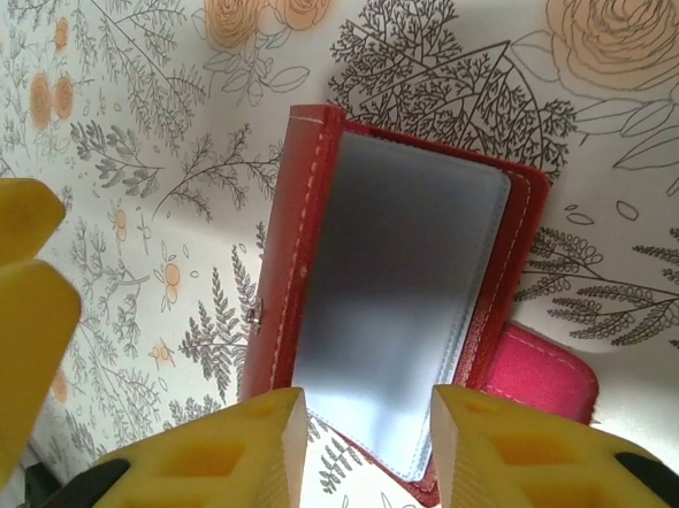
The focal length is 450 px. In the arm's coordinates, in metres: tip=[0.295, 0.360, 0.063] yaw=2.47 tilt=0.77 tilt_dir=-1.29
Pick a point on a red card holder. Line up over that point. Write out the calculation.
Red card holder: pixel (491, 367)
Going straight down, the gripper lands at: (450, 362)
Offset right in the image ≈ 0.008 m
Offset up in the image ≈ -0.001 m
Image right, in the arm's axes = (cos(yaw), sin(yaw)) = (cos(2.47), sin(2.47)) = (-0.783, 0.622)
Image up, in the arm's axes = (-sin(yaw), cos(yaw)) = (-0.622, -0.783)
Move = offset right * image right + offset up * image up = 0.008 * (-0.783, 0.622) + (-0.001) * (-0.622, -0.783) = (-0.006, 0.006) m
New position = tip + move = (0.295, 0.360) + (-0.006, 0.006) = (0.289, 0.366) m
Length of the move = sqrt((-0.006)^2 + 0.006^2) = 0.008 m
Lined up to begin with (within 0.02 m)? 0.008 < 0.02, so yes
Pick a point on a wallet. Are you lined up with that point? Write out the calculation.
Wallet: pixel (399, 240)
Going straight down, the gripper lands at: (450, 362)
Offset right in the image ≈ -0.010 m
Offset up in the image ≈ 0.034 m
Image right, in the arm's axes = (cos(yaw), sin(yaw)) = (cos(2.47), sin(2.47)) = (-0.783, 0.622)
Image up, in the arm's axes = (-sin(yaw), cos(yaw)) = (-0.622, -0.783)
Move = offset right * image right + offset up * image up = -0.010 * (-0.783, 0.622) + 0.034 * (-0.622, -0.783) = (-0.013, -0.033) m
New position = tip + move = (0.295, 0.360) + (-0.013, -0.033) = (0.282, 0.327) m
Length of the move = sqrt((-0.013)^2 + (-0.033)^2) = 0.035 m
Lined up (within 0.02 m)? 0.035 >= 0.02, so no
